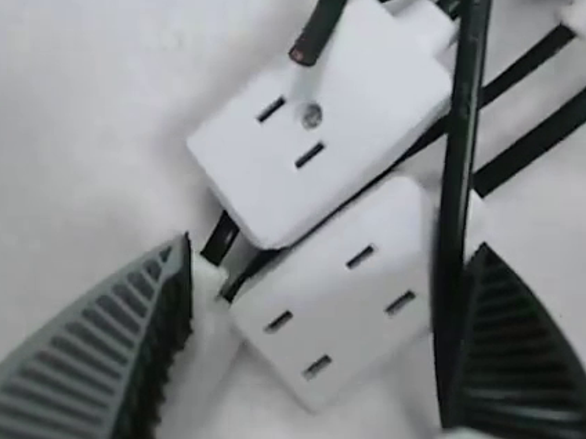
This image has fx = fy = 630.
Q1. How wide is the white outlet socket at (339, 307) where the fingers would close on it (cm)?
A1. 3.0

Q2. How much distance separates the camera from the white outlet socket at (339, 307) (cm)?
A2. 13.3

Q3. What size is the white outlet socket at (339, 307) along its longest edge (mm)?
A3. 45

